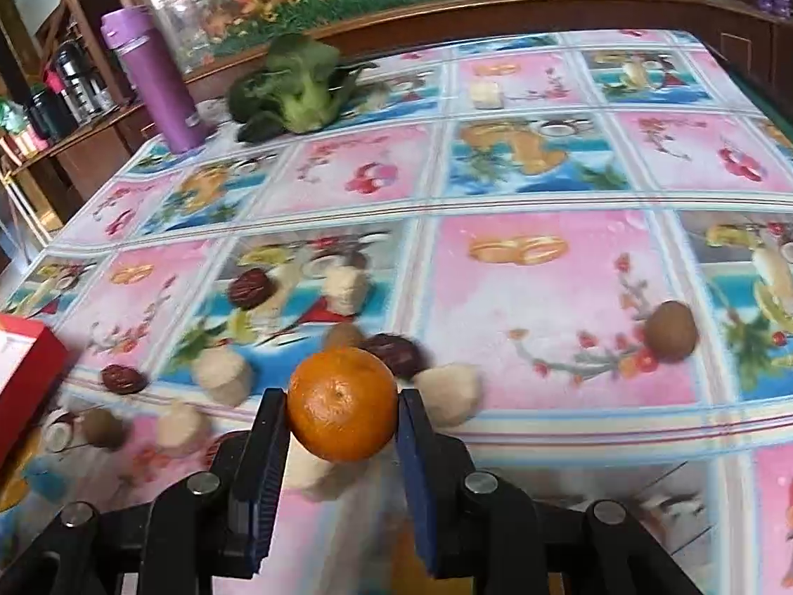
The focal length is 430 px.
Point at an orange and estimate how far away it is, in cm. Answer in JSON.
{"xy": [340, 392], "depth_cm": 11.1}
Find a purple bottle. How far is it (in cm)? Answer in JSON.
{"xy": [129, 30], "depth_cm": 42.6}
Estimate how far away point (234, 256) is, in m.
0.297
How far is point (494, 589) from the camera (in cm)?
5.2
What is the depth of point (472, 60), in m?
0.439
